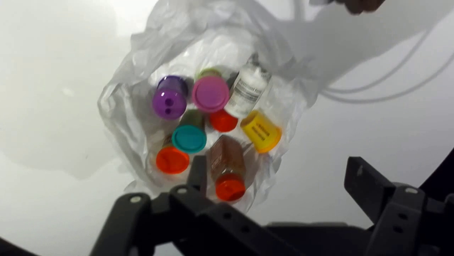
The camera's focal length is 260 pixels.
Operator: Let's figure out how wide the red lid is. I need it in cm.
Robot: 4.3 centimeters.
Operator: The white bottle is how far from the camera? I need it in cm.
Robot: 36.2 centimeters.
